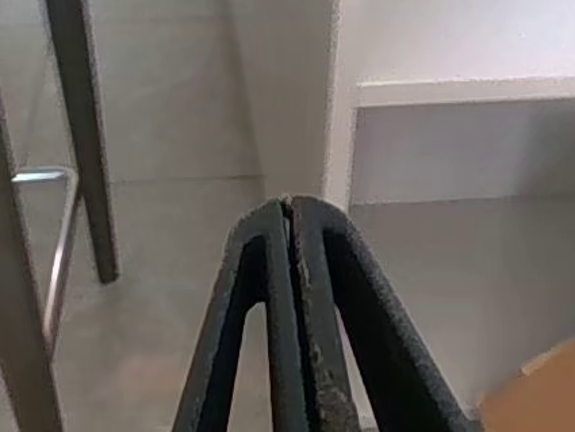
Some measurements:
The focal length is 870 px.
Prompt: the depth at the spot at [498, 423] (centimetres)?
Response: ~76.3 cm

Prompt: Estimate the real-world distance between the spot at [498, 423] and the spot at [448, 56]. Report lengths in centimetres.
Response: ~32.9 cm

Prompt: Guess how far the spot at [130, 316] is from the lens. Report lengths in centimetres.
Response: ~106.4 cm

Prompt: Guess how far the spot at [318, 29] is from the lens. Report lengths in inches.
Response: ~24.6 in

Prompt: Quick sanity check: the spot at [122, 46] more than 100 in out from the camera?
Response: No

